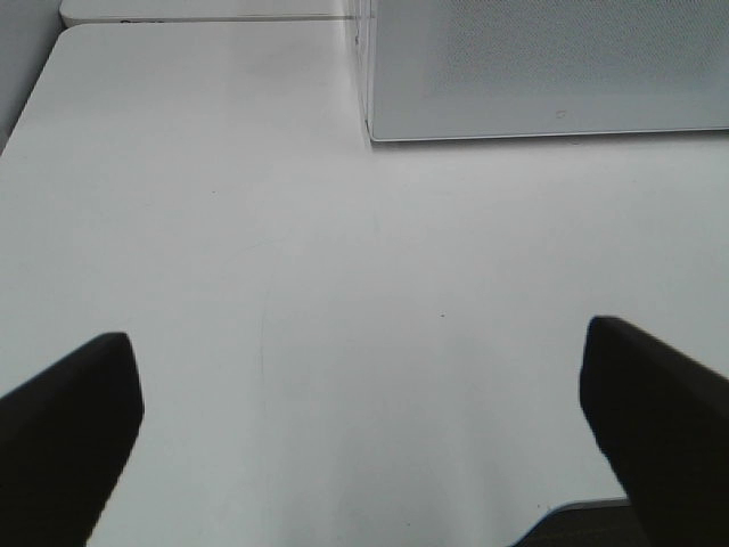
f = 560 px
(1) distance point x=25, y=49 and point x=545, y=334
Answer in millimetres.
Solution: 625 millimetres
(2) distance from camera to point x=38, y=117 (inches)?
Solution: 23.2 inches
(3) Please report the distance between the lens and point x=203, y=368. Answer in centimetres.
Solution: 40.1 centimetres
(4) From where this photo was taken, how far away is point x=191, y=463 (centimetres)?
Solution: 35.8 centimetres
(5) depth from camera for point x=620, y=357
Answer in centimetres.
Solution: 10.8 centimetres
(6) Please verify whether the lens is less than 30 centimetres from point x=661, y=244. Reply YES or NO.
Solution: NO
